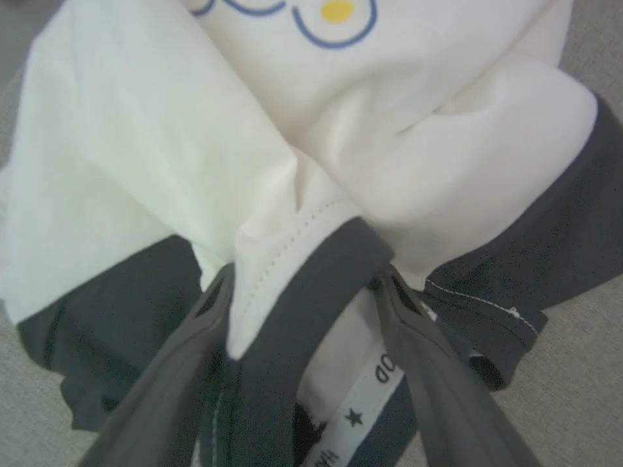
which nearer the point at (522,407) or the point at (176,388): point at (176,388)
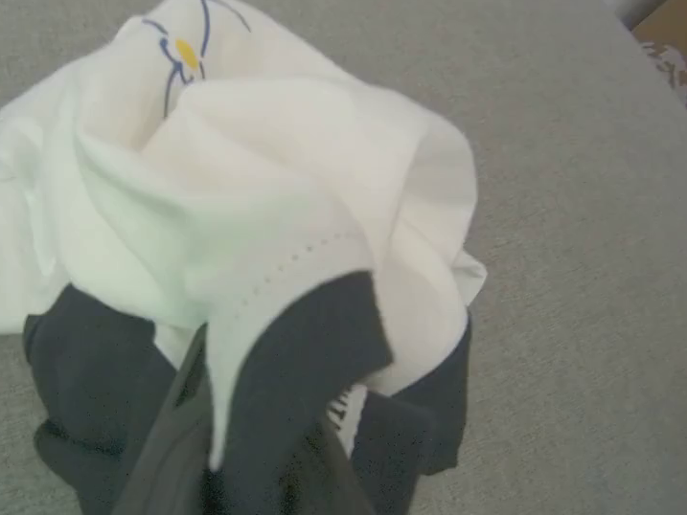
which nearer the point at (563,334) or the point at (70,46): point at (70,46)
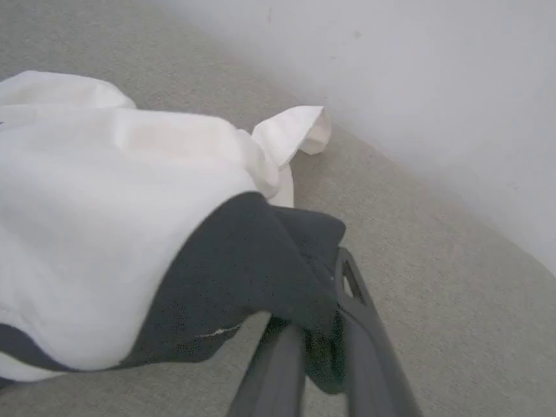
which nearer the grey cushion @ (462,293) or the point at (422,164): grey cushion @ (462,293)
